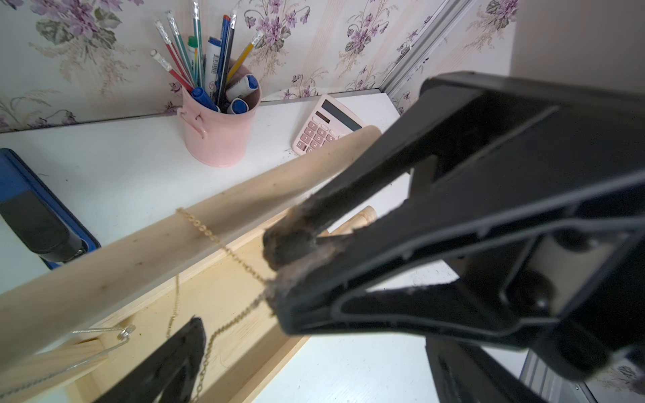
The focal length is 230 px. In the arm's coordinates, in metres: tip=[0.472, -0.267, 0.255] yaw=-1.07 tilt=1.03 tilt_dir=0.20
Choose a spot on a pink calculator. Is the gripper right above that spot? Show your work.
Pink calculator: at (332, 121)
Spot straight below the gripper: (318, 326)
Error right in the picture ≈ 0.134 m
Error up in the picture ≈ 0.358 m
Picture right, in the arm's axes = (cos(yaw), sin(yaw)) = (cos(-1.07), sin(-1.07)) = (0.480, -0.877)
Picture up, in the arm's axes = (-sin(yaw), cos(yaw)) = (0.877, 0.480)
Move = error right × picture right + error up × picture up = 0.134 × (0.480, -0.877) + 0.358 × (0.877, 0.480) = (0.378, 0.054) m
Goal = tip + move = (0.472, -0.267) + (0.378, 0.054) = (0.850, -0.213) m
Distance to move = √(0.378² + 0.054²) = 0.382 m
Lined up (within 0.02 m)? 0.382 ≥ 0.02, so no
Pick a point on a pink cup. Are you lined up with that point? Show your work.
Pink cup: at (218, 132)
Spot straight below the gripper: (318, 326)
Error right in the picture ≈ -0.065 m
Error up in the picture ≈ 0.206 m
Picture right, in the arm's axes = (cos(yaw), sin(yaw)) = (cos(-1.07), sin(-1.07)) = (0.480, -0.877)
Picture up, in the arm's axes = (-sin(yaw), cos(yaw)) = (0.877, 0.480)
Move = error right × picture right + error up × picture up = -0.065 × (0.480, -0.877) + 0.206 × (0.877, 0.480) = (0.149, 0.156) m
Goal = tip + move = (0.472, -0.267) + (0.149, 0.156) = (0.621, -0.111) m
Distance to move = √(0.149² + 0.156²) = 0.216 m
Lined up (within 0.02 m)? 0.216 ≥ 0.02, so no
